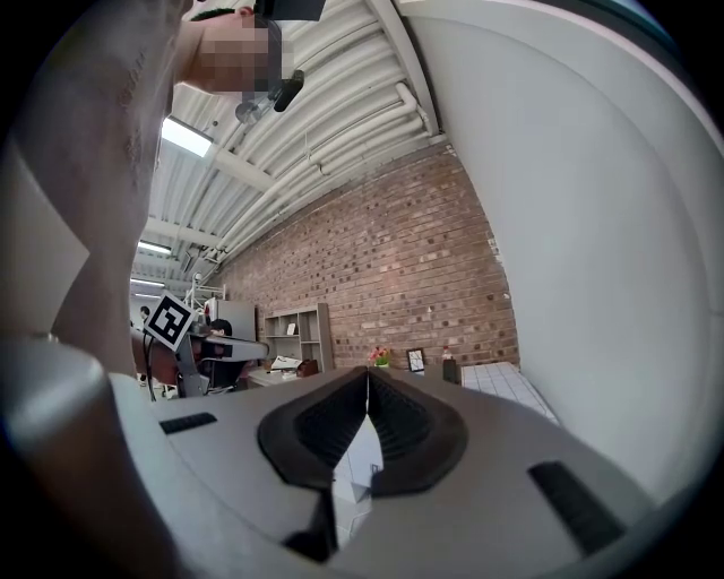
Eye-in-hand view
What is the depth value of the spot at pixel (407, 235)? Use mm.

roughly 1268 mm

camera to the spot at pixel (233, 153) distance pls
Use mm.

roughly 1332 mm

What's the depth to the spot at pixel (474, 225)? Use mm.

roughly 1040 mm

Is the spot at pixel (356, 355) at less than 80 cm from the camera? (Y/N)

N

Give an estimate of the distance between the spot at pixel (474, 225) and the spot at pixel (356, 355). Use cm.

roughly 132.8 cm

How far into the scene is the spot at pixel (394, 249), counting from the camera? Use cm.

roughly 130.8 cm

